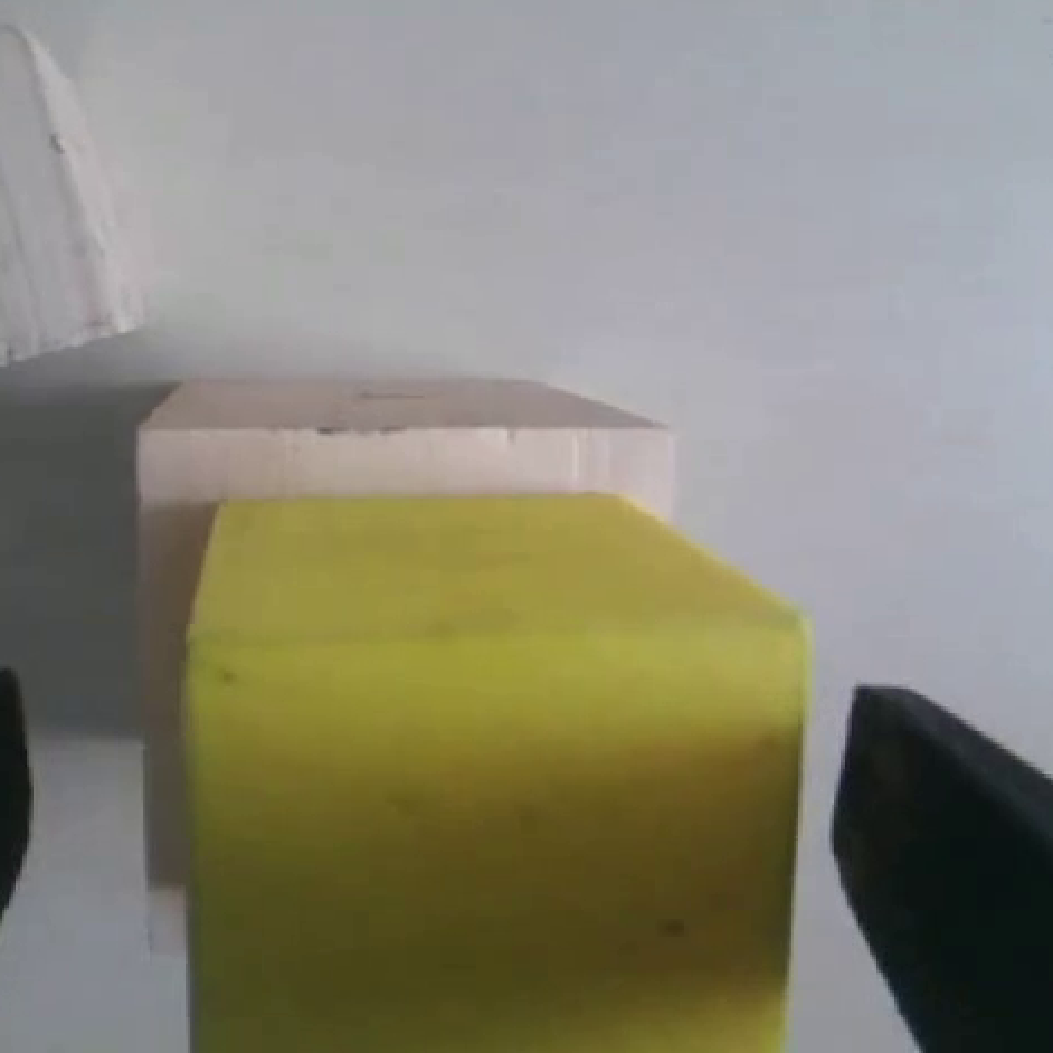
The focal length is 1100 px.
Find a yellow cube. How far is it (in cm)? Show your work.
Position in the image: (492, 727)
Edges: (188, 774), (799, 774)
Span in pixels = 799 - 188 = 611 px
Physical span ≈ 5.7 cm
Depth = focal length · physical span / span in pixels = 1100 · 5.7 / 611 = 10.3 cm
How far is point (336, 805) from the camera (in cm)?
9.9
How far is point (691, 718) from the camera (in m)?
0.103
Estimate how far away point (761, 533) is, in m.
0.254
